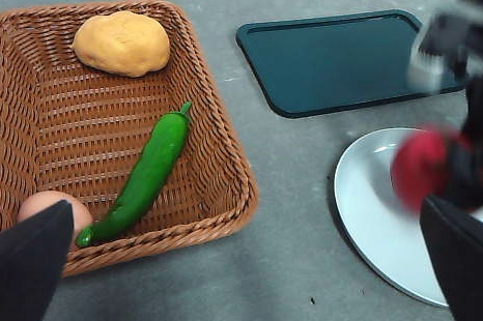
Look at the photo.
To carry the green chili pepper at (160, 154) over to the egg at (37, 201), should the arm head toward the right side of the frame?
no
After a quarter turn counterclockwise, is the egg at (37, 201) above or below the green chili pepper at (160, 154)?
below
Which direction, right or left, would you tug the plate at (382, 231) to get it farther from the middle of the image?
right
